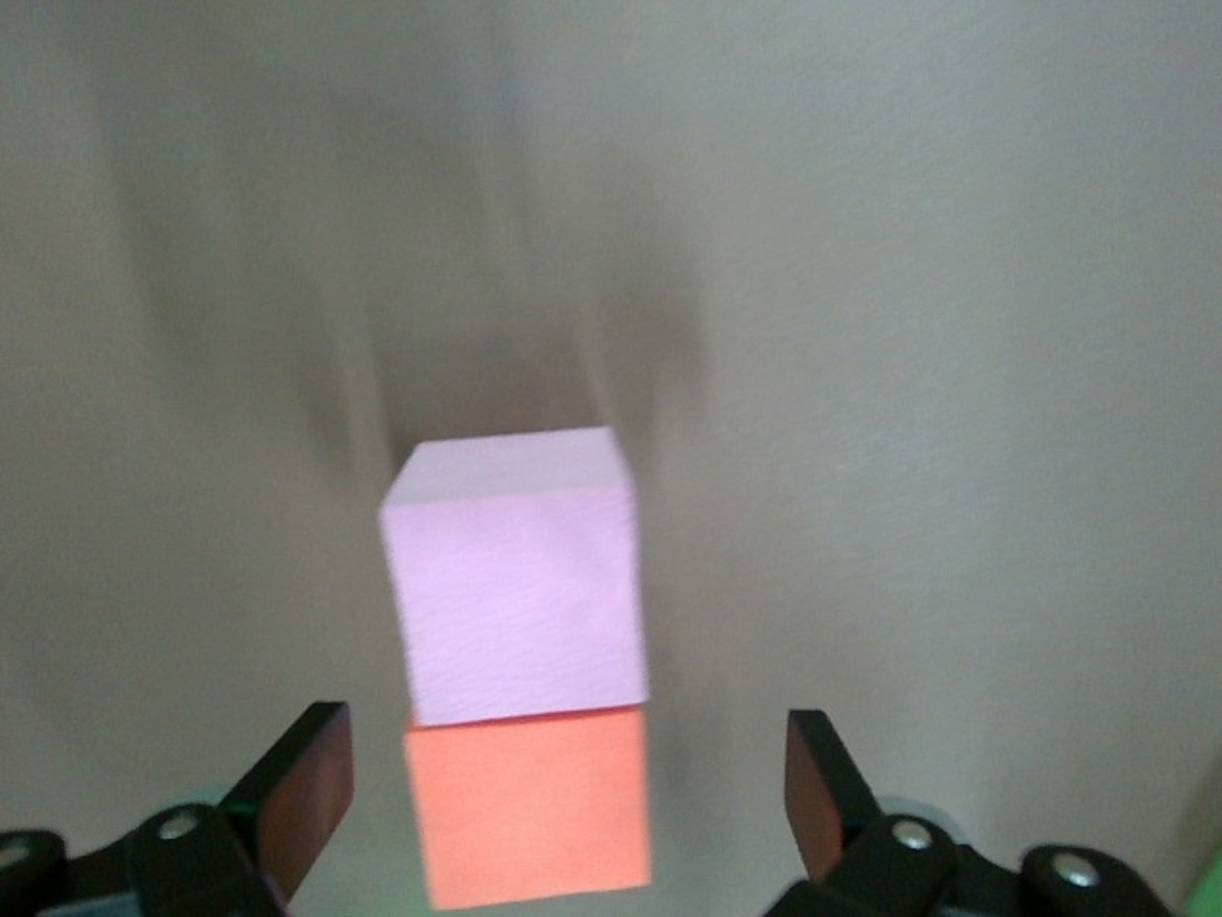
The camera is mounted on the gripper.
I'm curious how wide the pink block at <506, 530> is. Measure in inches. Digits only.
2.2

